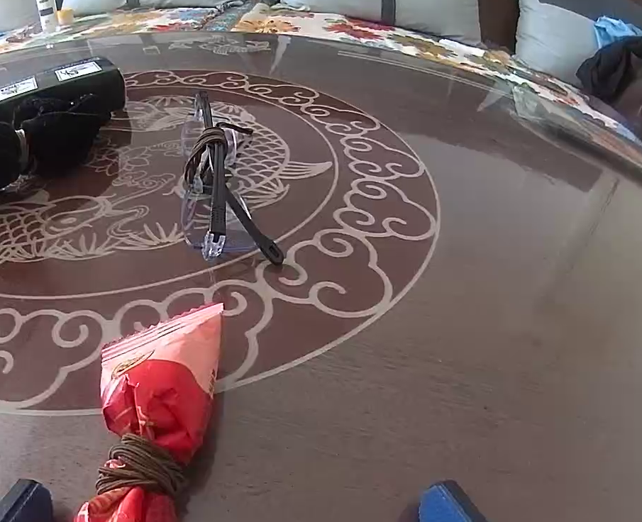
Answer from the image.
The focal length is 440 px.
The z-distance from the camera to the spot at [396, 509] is 4 inches.
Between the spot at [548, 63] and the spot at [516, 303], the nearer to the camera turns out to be the spot at [516, 303].
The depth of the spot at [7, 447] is 4 inches.
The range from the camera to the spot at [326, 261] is 7 inches.
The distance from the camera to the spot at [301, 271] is 7 inches.
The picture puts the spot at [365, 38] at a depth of 34 inches.
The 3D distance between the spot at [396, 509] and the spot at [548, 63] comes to 53 inches.
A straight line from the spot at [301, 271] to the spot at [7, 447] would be 5 inches long.
